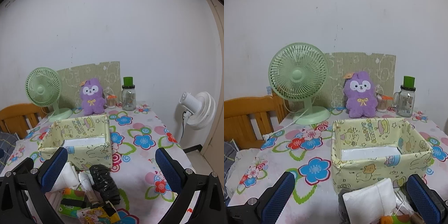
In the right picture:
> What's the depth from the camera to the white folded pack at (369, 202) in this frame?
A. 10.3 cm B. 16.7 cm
B. 16.7 cm
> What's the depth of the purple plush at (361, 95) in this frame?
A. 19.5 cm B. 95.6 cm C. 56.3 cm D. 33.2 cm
C. 56.3 cm
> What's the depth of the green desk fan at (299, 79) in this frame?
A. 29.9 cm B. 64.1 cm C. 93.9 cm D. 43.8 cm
D. 43.8 cm
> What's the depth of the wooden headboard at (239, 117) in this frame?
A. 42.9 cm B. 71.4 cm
B. 71.4 cm
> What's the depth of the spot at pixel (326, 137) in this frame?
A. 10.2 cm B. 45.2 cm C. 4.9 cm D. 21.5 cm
B. 45.2 cm
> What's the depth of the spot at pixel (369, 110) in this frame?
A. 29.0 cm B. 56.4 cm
B. 56.4 cm
